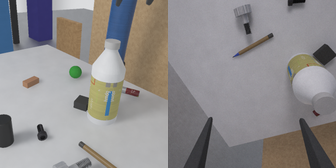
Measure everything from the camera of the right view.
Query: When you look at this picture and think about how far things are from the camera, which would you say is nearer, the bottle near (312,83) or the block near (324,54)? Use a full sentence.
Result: Checking the bottle near (312,83) against the block near (324,54), the one with less depth is the bottle.
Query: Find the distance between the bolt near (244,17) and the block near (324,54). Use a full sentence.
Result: The block near (324,54) lies at a distance from the bolt near (244,17) of about 20.0 centimetres.
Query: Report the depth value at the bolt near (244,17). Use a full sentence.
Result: The bolt near (244,17) appears at a camera distance of 29.9 centimetres.
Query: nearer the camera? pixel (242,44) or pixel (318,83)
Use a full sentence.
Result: Of pixel (242,44) and pixel (318,83), the lower depth value goes to pixel (318,83).
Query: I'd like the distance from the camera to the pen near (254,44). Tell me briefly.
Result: The pen near (254,44) sits 33.7 centimetres from the camera.
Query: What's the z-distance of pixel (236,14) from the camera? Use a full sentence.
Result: As far as I can tell, pixel (236,14) is 29.2 centimetres from the camera.
